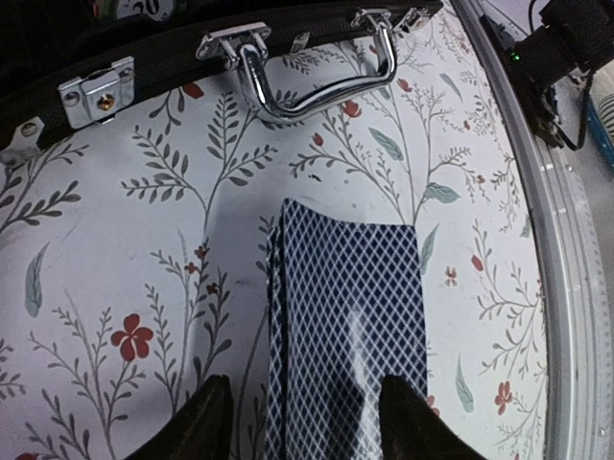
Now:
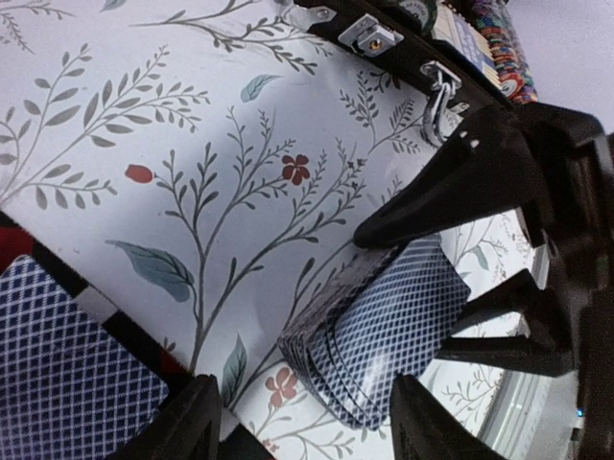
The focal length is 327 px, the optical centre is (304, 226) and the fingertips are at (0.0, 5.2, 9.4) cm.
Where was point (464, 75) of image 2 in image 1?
[267, 12]
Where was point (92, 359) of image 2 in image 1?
out of view
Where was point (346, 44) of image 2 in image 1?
[86, 124]
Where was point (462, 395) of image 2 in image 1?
[506, 349]
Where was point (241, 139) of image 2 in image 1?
[62, 361]
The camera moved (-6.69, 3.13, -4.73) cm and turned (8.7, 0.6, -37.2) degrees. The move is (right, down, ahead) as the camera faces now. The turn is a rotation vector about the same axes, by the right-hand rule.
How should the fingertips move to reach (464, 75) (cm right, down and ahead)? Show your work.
Match in image 1: (267, 12)
Lens distortion: too large to triangulate
Depth ≈ 17.2 cm
Right of the camera ≈ 10.0 cm
Down from the camera ≈ -9.4 cm
Offset = (right, down, depth) - fingertips = (10.0, -9.4, 17.2) - (0.0, 5.2, 9.4) = (10.0, -14.6, 7.8) cm
Is that point where the fingertips would close? no
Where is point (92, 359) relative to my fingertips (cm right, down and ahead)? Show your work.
Match in image 1: out of view, so can't triangulate
Depth ≈ 7.6 cm
Right of the camera ≈ -6.2 cm
Down from the camera ≈ 3.9 cm
Offset = (right, down, depth) - fingertips = (-6.2, 3.9, 7.6) - (0.0, 5.2, 9.4) = (-6.2, -1.3, -1.8) cm
Is that point where the fingertips would close? no
